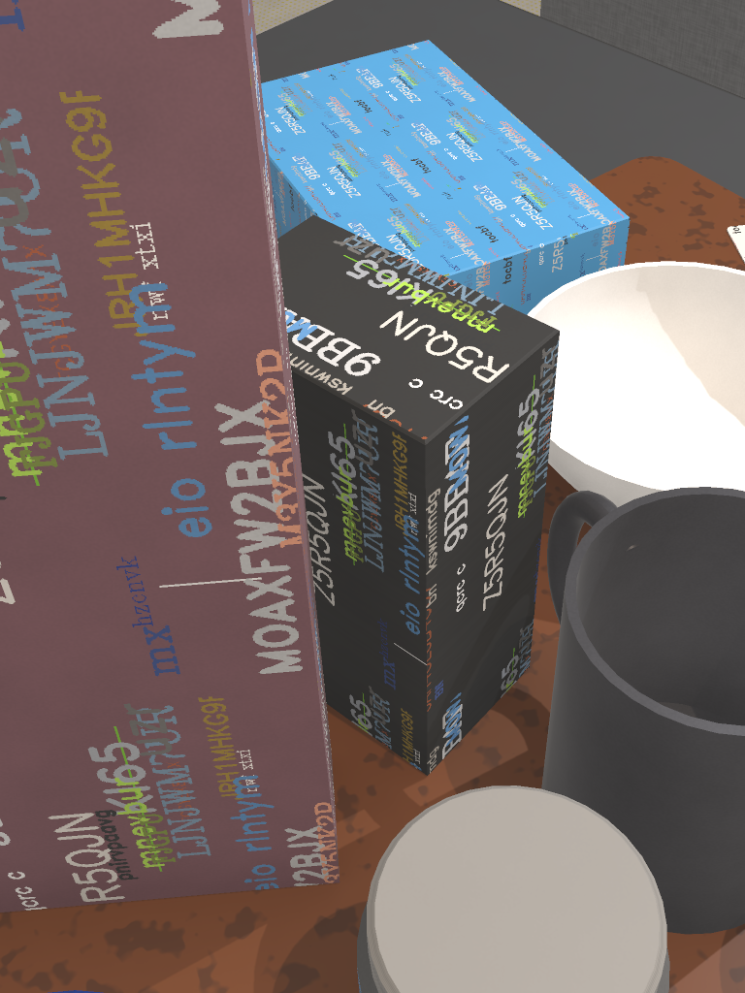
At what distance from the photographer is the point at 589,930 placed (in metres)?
0.284

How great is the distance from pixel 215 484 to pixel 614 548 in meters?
0.147

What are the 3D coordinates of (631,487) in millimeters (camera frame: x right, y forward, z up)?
(94, 457, 3)

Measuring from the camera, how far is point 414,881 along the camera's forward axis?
0.294m

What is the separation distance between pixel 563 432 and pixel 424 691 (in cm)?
17.2

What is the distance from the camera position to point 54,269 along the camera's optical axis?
231mm

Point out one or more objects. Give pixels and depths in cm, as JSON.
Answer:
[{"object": "box", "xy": [416, 484], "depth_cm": 33.3}]

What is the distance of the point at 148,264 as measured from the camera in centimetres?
23.2

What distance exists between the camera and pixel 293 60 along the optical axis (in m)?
0.795

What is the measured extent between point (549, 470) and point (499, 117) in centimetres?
19.9

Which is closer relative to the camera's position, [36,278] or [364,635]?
[36,278]

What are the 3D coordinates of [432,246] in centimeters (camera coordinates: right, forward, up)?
(2.6, 55.1, 10.8)

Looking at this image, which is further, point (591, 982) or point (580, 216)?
point (580, 216)

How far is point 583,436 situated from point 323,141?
0.659 feet

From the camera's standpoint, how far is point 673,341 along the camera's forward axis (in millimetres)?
558

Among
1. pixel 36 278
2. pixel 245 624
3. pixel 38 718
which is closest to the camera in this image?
pixel 36 278

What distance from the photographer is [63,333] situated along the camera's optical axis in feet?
0.792

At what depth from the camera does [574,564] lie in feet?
1.157
